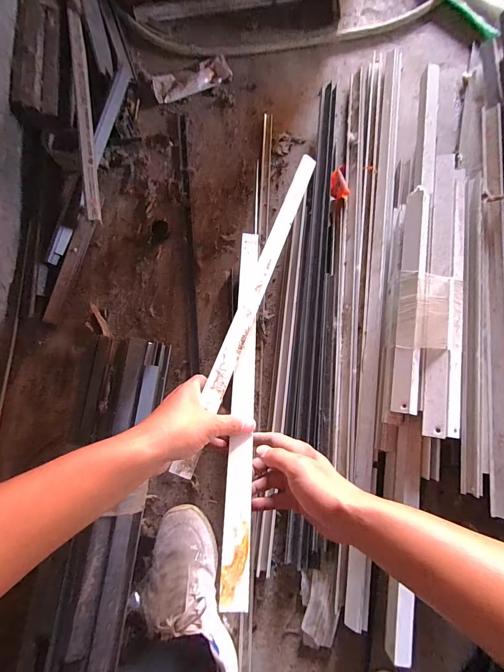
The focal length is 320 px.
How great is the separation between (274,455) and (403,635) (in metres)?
0.344

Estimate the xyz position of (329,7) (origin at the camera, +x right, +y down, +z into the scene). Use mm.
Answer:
(193, -823, 795)

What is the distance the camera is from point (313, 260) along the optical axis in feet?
2.034

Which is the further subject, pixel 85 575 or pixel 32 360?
pixel 32 360

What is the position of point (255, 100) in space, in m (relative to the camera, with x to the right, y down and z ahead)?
(0.008, -0.565, 0.760)

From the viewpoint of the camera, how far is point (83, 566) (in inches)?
17.15

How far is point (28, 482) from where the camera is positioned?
0.248m

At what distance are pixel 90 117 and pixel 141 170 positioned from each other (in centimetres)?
12.8

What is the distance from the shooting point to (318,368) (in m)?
0.565

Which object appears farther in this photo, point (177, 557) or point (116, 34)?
point (116, 34)

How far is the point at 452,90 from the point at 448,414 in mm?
792

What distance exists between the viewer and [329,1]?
2.601 feet

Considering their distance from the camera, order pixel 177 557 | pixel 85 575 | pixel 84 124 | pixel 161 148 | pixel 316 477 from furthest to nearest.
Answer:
pixel 161 148
pixel 84 124
pixel 177 557
pixel 85 575
pixel 316 477

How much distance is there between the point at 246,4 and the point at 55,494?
1149 mm

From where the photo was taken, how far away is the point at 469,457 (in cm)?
47.1

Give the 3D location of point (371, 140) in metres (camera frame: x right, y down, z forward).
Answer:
(0.264, -0.434, 0.703)

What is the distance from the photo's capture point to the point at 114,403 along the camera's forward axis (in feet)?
1.606

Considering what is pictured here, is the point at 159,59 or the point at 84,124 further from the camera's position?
the point at 159,59

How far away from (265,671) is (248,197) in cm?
86.1

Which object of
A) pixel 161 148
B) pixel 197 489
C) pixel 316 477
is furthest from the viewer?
pixel 161 148

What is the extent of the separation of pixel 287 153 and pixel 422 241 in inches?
15.35

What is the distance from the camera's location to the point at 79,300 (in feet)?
2.111

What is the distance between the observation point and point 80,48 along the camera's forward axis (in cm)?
65.4
